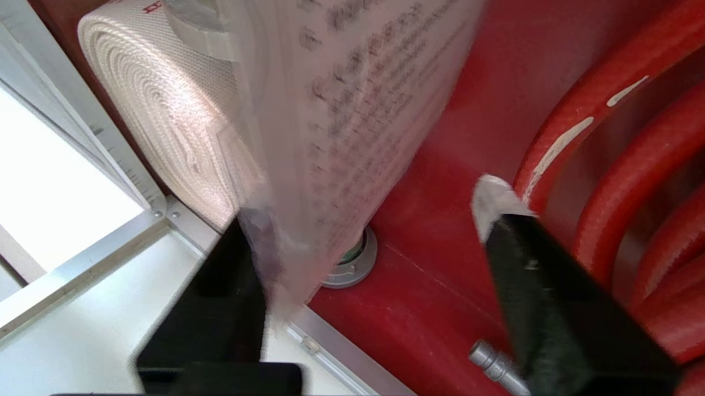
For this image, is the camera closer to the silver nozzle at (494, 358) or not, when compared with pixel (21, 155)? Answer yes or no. Yes
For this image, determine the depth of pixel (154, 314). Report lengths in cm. 43.4cm
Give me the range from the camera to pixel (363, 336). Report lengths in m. 0.458m
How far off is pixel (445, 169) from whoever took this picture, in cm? 34.8cm
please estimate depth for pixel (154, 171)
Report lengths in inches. 17.3in
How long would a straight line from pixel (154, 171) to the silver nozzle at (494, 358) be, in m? 0.448m
